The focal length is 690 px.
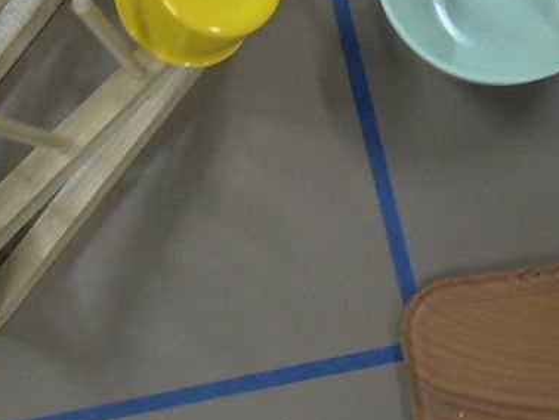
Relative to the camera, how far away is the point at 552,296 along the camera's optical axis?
37.6 cm

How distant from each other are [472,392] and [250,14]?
0.24m

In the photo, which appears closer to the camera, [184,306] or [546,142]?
[546,142]

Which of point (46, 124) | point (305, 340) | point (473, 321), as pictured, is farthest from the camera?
point (46, 124)

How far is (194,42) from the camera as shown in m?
0.35

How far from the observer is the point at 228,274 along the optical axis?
0.42 metres

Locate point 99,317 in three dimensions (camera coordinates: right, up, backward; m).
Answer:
(-0.110, -0.066, -0.434)

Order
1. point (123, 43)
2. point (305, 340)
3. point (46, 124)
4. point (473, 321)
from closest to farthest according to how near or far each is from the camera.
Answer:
1. point (123, 43)
2. point (473, 321)
3. point (305, 340)
4. point (46, 124)

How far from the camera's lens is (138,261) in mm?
433

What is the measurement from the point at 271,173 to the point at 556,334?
0.19 m

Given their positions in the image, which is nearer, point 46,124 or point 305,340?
point 305,340

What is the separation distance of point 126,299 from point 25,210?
9.1cm

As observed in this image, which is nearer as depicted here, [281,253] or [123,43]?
[123,43]

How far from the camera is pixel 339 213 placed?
1.354ft

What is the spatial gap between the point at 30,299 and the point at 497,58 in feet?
1.05

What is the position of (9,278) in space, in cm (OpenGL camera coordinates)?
(-16.1, -4.1, -42.8)

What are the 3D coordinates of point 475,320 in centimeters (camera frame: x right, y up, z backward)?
(11.1, -6.3, -38.3)

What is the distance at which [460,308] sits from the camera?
385mm

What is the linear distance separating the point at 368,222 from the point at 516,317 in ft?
0.33

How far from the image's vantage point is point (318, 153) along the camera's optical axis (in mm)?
418

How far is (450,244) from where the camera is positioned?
39.9 cm

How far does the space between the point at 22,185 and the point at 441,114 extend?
236mm

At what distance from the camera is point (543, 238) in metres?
0.39
